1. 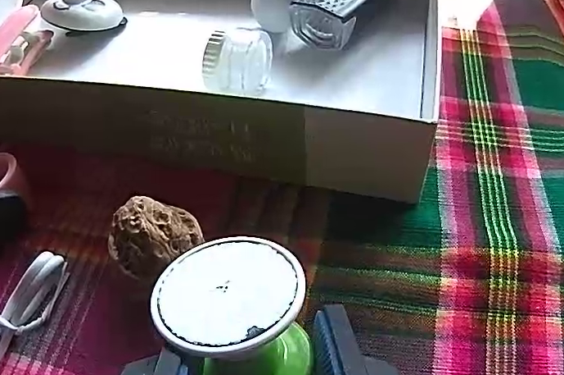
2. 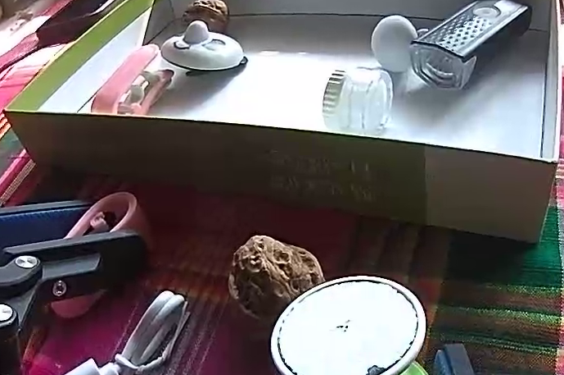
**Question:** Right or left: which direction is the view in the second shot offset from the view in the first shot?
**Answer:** Left.

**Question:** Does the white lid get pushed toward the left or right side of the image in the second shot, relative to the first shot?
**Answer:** Right.

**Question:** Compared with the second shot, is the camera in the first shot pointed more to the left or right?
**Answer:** Right.

